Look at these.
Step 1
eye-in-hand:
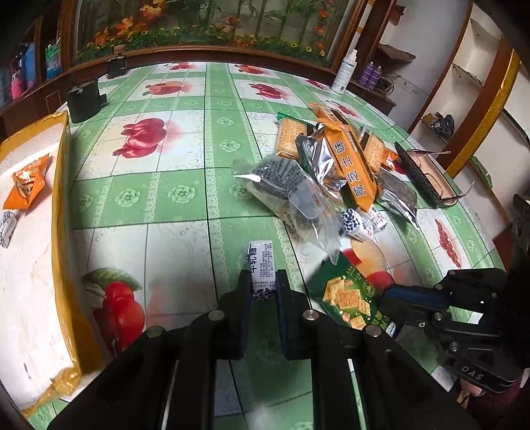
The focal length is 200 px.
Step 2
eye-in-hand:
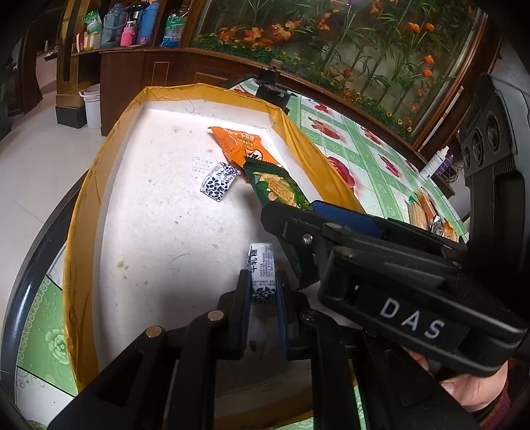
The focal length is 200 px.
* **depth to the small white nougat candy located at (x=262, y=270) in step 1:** 12 centimeters
